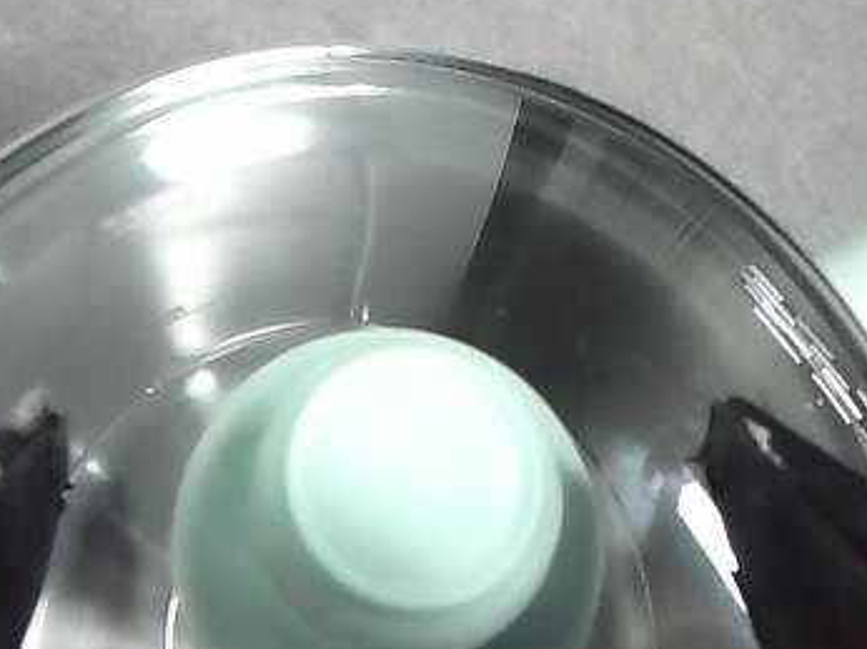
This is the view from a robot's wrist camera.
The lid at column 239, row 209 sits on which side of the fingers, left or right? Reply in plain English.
Left.
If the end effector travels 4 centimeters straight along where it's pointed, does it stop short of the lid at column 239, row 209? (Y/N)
Y
